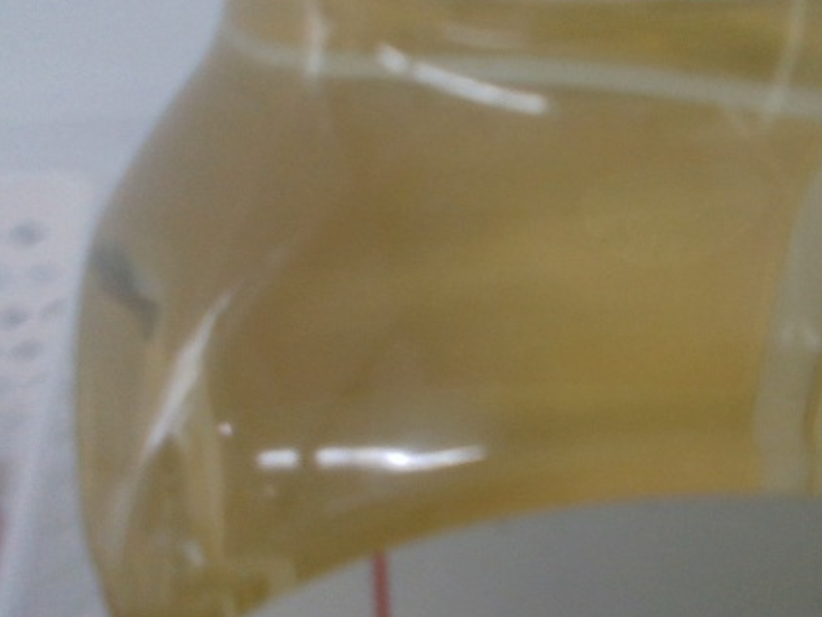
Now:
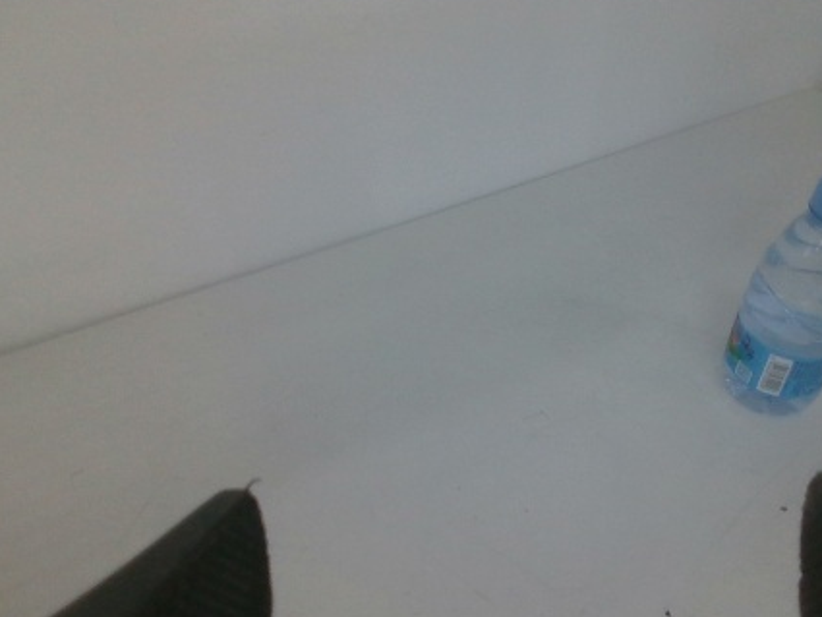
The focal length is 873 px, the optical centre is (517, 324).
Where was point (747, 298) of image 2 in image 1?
out of view
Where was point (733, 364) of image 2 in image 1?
out of view
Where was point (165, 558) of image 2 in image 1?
on the gripper
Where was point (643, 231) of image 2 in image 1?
out of view
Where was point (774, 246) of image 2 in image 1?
out of view
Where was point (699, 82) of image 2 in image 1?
out of view
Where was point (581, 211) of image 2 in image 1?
out of view
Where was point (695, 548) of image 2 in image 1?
out of view
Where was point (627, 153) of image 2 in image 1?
out of view
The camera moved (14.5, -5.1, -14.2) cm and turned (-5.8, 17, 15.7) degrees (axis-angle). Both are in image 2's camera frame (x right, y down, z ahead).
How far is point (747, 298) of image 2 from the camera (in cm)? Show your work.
Same point in image 1: out of view, so can't triangulate
Depth ≈ 52.5 cm
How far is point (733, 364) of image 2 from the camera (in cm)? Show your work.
Same point in image 1: out of view, so can't triangulate
Depth ≈ 55.3 cm
